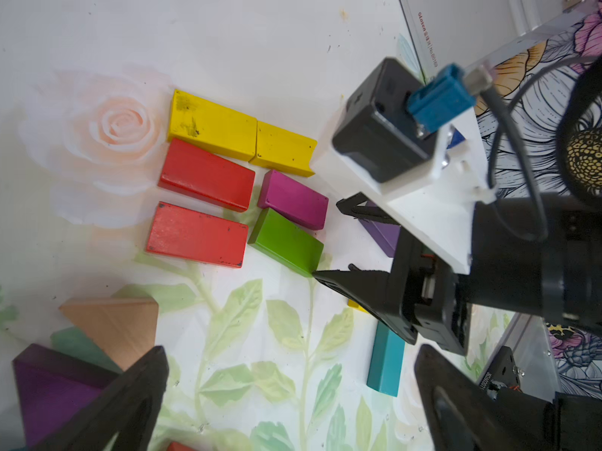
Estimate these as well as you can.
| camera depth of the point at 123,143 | 158mm |
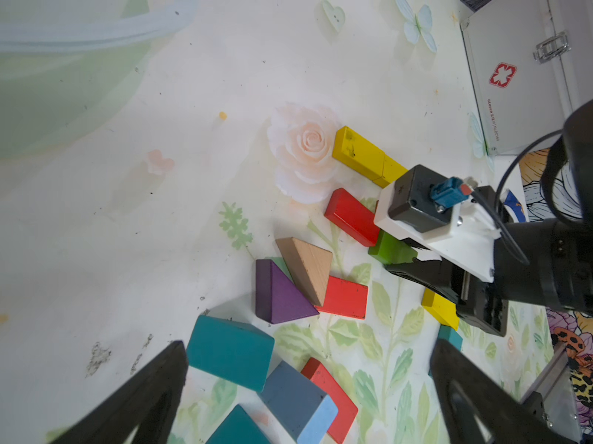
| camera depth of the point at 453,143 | 390mm |
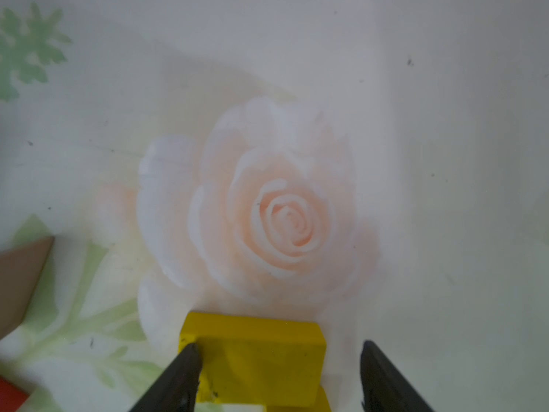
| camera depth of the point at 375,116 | 106mm |
